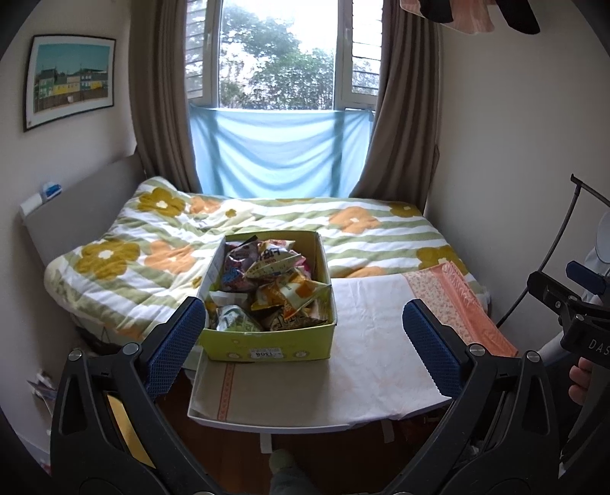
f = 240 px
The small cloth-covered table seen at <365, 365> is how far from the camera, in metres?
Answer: Roughly 0.407 m.
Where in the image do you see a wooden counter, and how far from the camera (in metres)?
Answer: I don't see any wooden counter in this image.
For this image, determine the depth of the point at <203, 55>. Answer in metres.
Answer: Roughly 1.190 m.
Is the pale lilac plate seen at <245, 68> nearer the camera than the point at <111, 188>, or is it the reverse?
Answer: I can't find the pale lilac plate in this picture.
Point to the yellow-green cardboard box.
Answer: <266, 344>
